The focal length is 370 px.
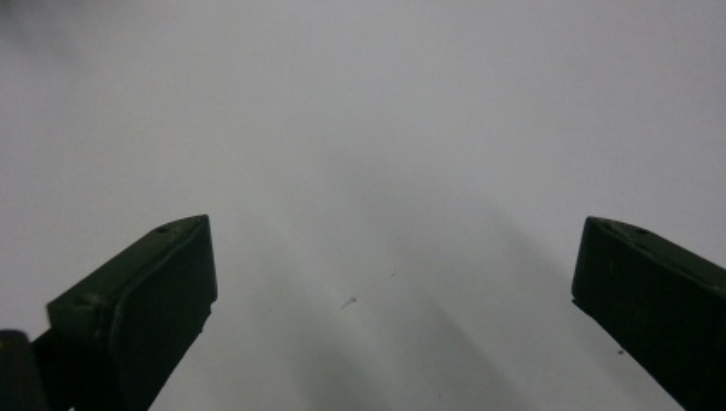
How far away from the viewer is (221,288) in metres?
0.136

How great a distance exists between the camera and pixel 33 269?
139 mm

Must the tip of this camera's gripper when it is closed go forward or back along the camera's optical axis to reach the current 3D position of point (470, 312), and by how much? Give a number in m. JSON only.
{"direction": "forward", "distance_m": 0.020}

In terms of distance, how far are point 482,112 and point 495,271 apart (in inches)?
3.21

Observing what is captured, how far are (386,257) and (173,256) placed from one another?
0.085 metres

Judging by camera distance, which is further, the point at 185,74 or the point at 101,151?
the point at 185,74

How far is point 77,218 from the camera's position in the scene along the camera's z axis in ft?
0.492

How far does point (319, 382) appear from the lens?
0.121 m

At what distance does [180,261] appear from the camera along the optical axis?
73 mm

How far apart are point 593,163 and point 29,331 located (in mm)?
221

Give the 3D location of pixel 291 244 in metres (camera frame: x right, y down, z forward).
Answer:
(-0.027, 0.015, 0.145)

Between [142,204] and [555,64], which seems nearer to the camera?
[142,204]

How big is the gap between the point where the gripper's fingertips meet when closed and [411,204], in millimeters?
44

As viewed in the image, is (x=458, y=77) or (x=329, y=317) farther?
(x=458, y=77)

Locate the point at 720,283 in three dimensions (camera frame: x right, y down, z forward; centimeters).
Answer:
(5.9, 1.3, 6.1)

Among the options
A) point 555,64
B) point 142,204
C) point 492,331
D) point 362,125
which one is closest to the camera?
point 492,331

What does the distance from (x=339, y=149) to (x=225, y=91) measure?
0.069 m

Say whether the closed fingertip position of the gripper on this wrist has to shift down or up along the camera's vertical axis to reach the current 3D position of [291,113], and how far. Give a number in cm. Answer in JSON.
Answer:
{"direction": "up", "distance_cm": 5.0}

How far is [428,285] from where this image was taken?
13.7 cm

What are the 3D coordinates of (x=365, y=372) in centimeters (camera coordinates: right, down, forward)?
(0.1, 5.5, 12.2)

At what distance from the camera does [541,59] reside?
20.0cm

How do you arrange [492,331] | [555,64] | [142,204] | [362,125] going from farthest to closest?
[555,64] > [362,125] > [142,204] > [492,331]

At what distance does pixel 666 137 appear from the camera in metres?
0.173

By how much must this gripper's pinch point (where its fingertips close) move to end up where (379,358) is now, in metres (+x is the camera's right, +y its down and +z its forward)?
(-0.003, 0.045, 0.012)

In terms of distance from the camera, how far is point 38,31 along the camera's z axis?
210 millimetres

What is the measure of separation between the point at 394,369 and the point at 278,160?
98mm

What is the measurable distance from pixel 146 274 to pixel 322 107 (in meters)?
0.134
